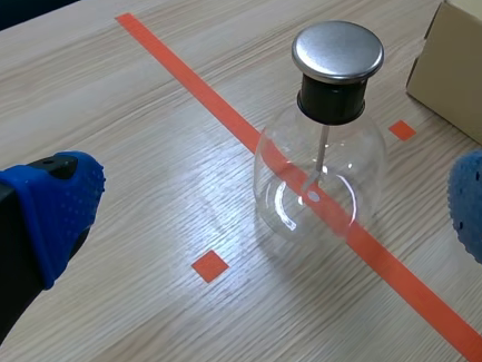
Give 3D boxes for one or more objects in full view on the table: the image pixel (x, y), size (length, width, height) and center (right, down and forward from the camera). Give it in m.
1. clear glass bottle: [321, 164], [0.078, 0.063, 0.155], [0.052, -0.016, 0.285] m

